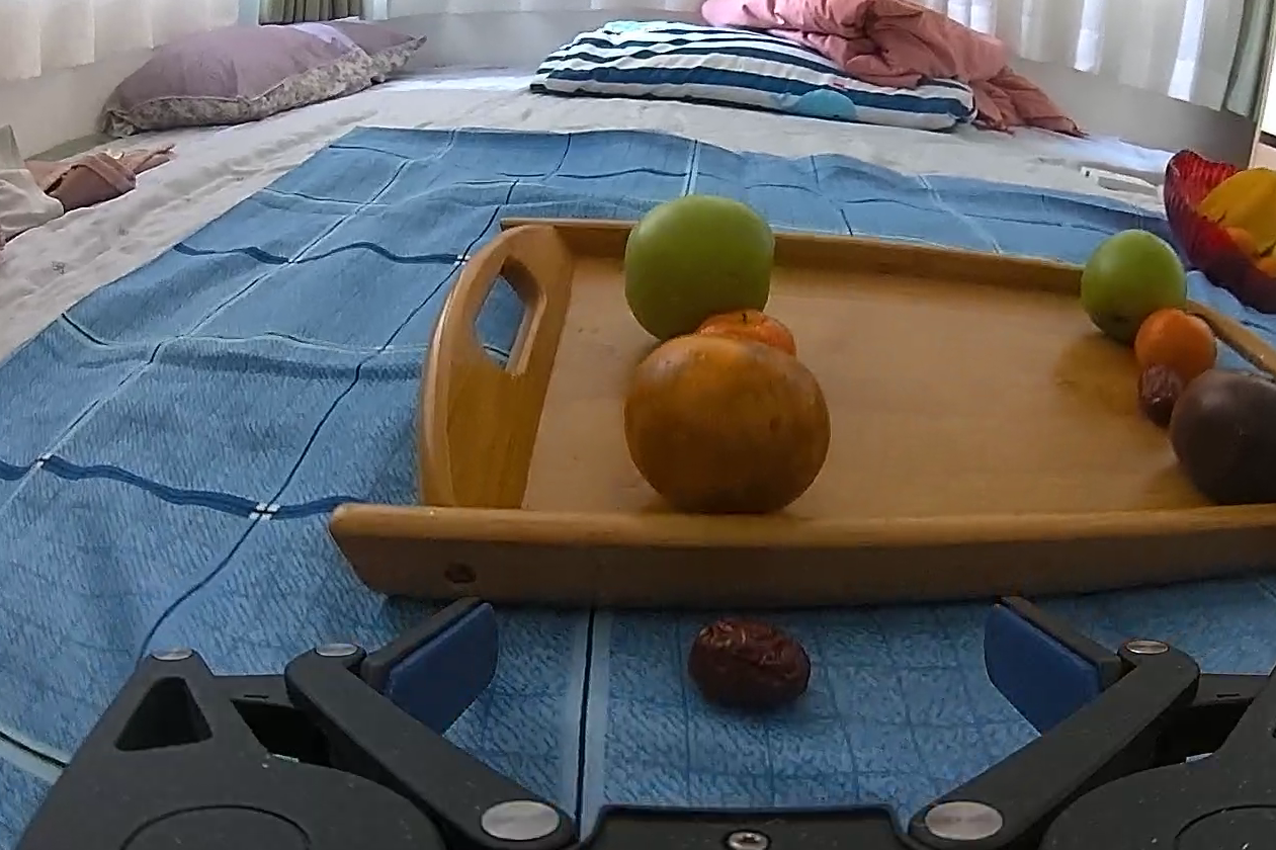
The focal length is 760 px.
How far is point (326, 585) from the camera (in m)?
0.17
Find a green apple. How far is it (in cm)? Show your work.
Pixel: (698, 265)
Edges: (625, 284), (774, 236)
Apparent size = sqrt((774 - 625)^2 + (284 - 236)^2) = 157 px
Real size ≈ 5.8 cm
Depth = focal length * real size / apparent size = 760 * 5.8 / 157 = 28.1 cm
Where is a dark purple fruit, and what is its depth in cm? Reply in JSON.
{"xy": [1252, 435], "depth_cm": 21.2}
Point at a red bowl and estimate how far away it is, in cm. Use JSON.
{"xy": [1190, 185], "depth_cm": 57.2}
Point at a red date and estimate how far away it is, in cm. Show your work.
Pixel: (748, 661)
Edges: (686, 665), (811, 665)
Apparent size = 811 - 686 = 125 px
Real size ≈ 2.6 cm
Depth = focal length * real size / apparent size = 760 * 2.6 / 125 = 15.8 cm
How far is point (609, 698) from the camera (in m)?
0.15
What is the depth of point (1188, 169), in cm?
58.8
